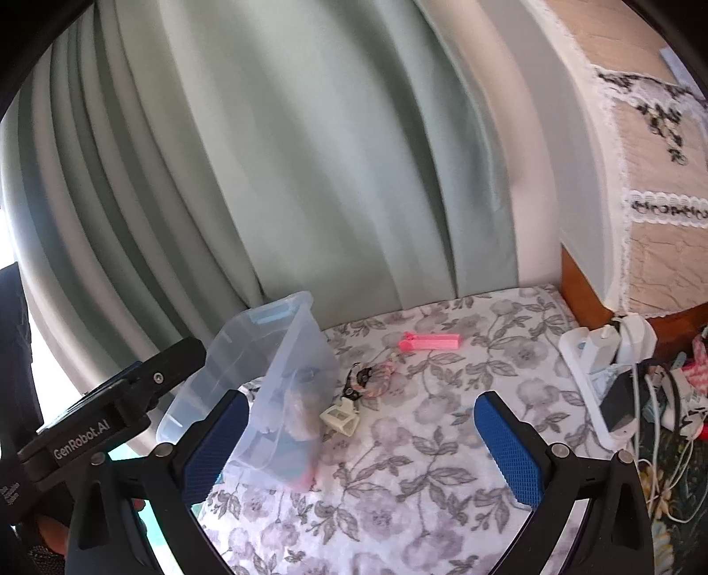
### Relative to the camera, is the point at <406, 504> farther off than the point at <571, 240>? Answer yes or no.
no

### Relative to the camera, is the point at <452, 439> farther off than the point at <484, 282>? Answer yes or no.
no

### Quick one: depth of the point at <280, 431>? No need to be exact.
approximately 29 cm

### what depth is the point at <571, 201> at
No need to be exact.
approximately 27 cm

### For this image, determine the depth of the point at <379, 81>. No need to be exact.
approximately 27 cm

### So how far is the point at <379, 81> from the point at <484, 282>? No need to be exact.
approximately 40 cm

